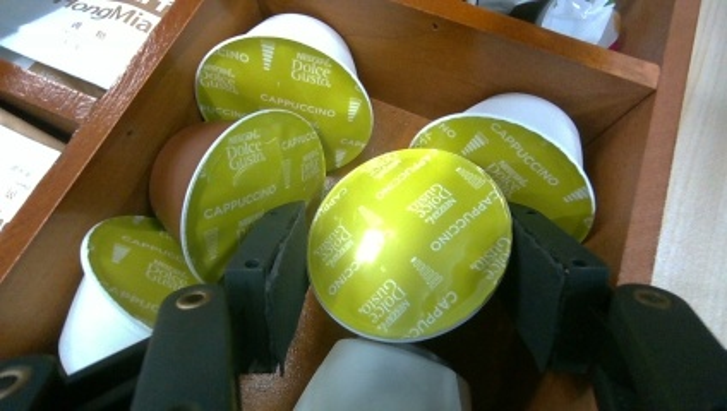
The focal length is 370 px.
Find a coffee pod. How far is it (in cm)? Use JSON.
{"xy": [405, 244], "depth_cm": 7.6}
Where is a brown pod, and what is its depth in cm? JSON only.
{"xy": [244, 189], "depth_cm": 9.3}
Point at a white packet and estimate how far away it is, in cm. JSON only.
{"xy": [81, 35], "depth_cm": 10.9}
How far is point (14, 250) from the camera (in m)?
0.080
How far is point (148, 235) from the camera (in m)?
0.098
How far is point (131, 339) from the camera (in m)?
0.077
